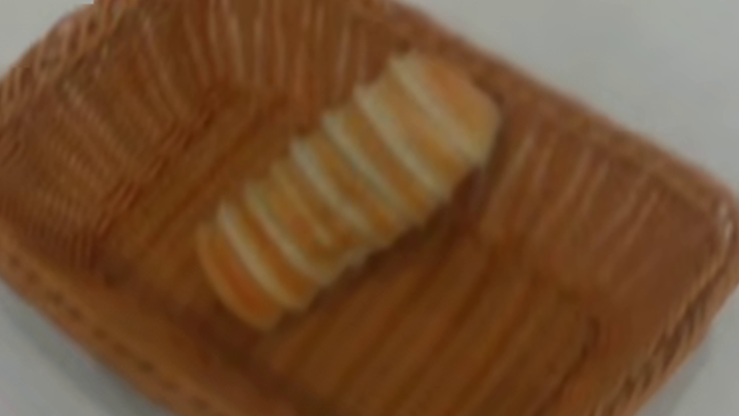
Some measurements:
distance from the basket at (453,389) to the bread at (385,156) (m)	0.10
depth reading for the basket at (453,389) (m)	0.52
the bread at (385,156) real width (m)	0.06
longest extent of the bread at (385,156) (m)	0.14
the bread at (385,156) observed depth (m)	0.50
